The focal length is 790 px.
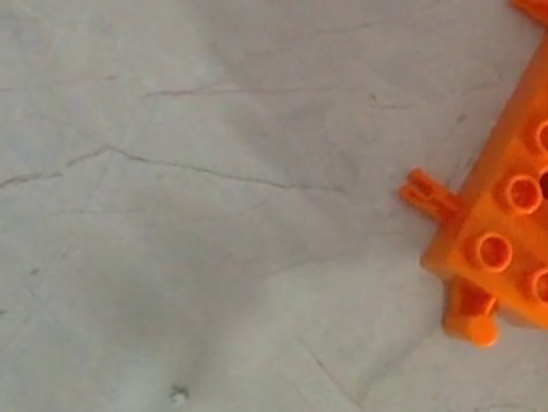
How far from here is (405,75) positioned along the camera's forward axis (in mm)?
206

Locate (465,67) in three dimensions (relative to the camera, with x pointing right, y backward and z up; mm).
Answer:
(52, -208, 38)

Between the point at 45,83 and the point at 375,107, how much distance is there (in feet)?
0.271

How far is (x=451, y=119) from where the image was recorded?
206mm

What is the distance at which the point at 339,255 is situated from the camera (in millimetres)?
199

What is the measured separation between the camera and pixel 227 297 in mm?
194

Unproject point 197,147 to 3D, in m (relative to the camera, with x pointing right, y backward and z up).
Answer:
(-0.019, -0.196, 0.015)

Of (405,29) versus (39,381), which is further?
(405,29)

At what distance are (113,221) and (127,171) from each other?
12mm

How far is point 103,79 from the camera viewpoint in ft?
0.638

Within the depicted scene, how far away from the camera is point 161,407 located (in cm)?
19.0

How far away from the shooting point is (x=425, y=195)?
0.198 meters

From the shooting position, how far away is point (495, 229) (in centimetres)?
18.6

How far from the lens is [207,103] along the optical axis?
19.8cm

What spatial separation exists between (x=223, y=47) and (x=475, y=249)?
0.263 ft

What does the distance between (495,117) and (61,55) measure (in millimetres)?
114

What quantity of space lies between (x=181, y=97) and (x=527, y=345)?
0.109 m

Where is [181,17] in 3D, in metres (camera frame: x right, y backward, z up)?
(-0.024, -0.199, 0.048)

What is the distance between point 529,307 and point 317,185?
0.194 feet
